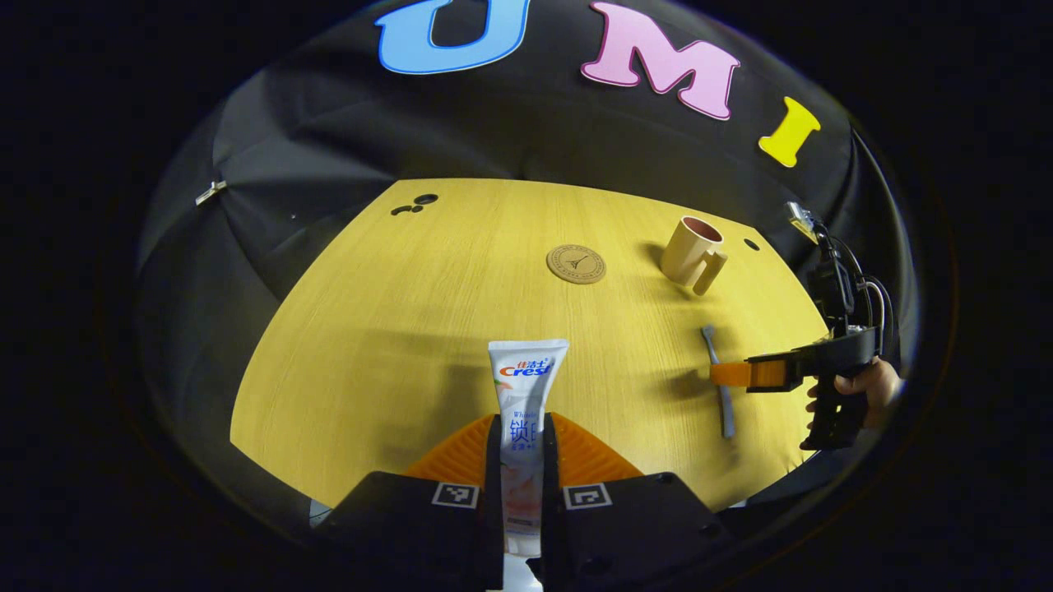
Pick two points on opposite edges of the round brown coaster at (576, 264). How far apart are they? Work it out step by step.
Physical size ≈ 9.3 cm
Edges: (546, 259), (605, 269)
Size in pixels = √((605 − 546)² + (269 − 259)²) = 60 px
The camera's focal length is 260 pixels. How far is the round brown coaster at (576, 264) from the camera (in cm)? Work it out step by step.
Depth = focal length × physical size / size in pixels = 260 × 9.3 / 60 = 40.3 cm
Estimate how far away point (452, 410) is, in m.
0.22
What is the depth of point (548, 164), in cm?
53.6
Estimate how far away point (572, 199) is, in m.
0.56
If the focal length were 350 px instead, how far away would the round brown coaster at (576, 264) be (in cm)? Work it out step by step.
Depth = focal length × physical size / size in pixels = 350 × 9.3 / 60 = 54.3 cm
